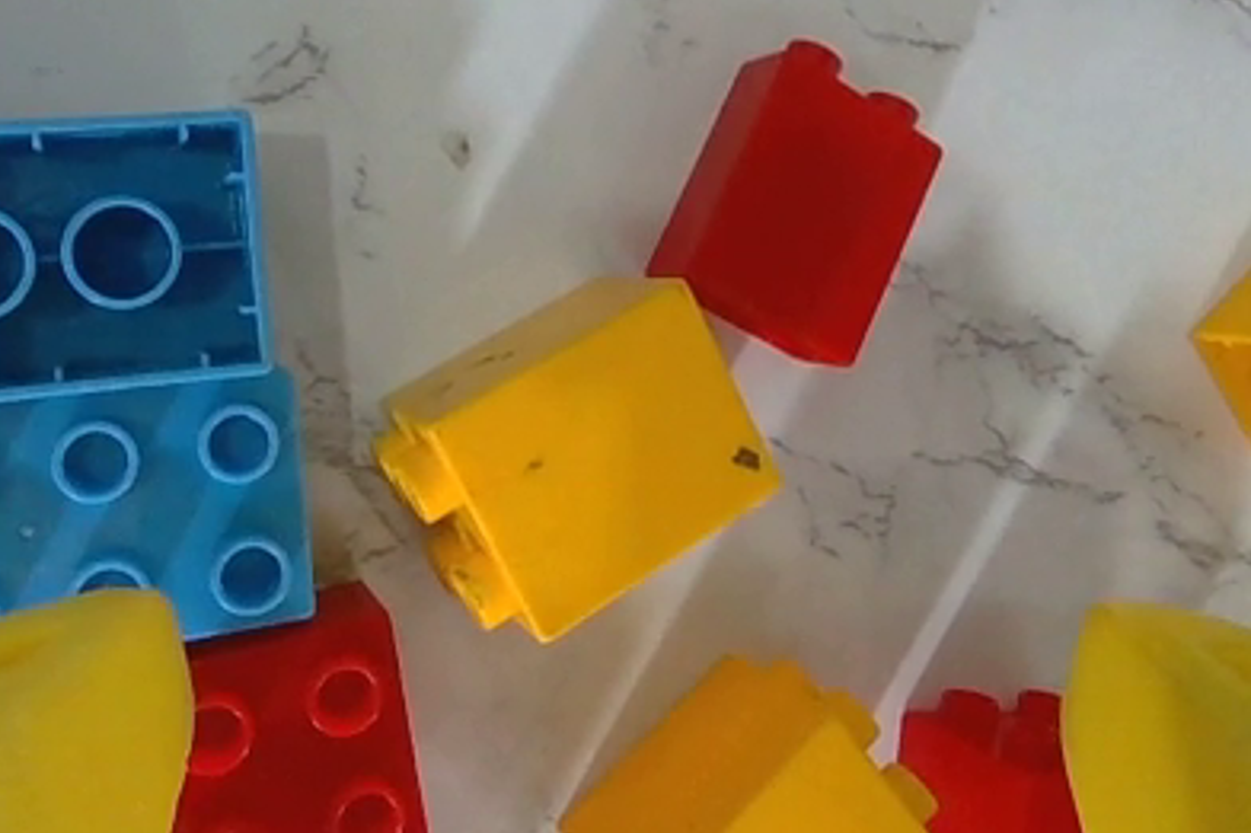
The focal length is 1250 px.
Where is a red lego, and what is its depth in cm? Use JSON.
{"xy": [805, 183], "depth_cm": 18.6}
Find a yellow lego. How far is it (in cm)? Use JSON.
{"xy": [588, 445], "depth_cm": 15.7}
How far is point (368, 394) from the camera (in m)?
0.178
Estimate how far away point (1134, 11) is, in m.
0.230
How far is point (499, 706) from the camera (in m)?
0.185
